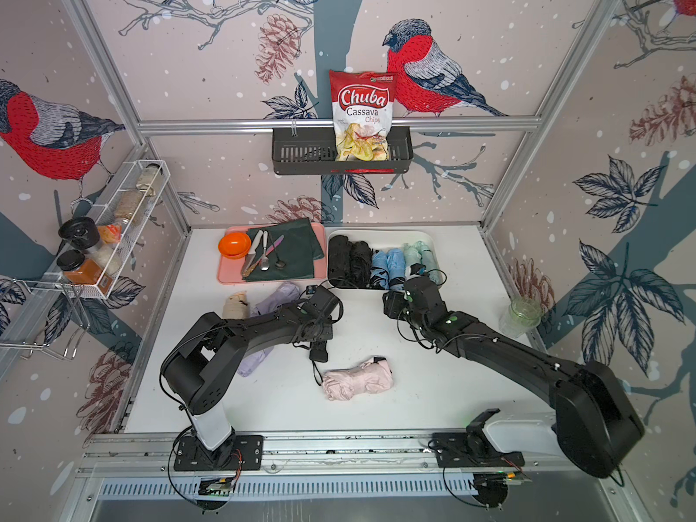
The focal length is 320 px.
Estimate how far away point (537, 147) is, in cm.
98.3
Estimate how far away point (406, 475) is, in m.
0.728
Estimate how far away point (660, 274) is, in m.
0.641
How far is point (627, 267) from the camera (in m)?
0.707
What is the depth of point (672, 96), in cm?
60.6
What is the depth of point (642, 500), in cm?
68.9
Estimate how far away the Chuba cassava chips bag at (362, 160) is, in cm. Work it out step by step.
Actual span ≈ 14.5 cm
Endpoints: (336, 160), (388, 159)
Apparent span = √((388 - 336)² + (160 - 159)²) = 52 px
Distance = focal length × actual span / apparent span = 320 × 14.5 / 52 = 89.2 cm
